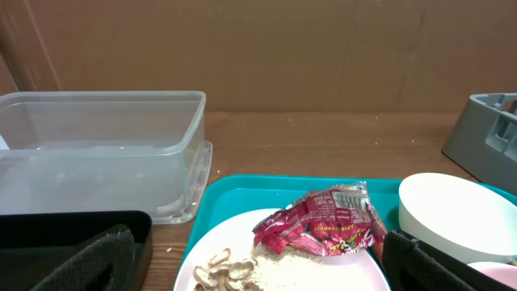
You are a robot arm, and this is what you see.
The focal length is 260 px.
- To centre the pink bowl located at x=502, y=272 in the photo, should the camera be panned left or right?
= right
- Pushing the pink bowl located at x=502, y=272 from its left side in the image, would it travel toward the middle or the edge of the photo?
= the edge
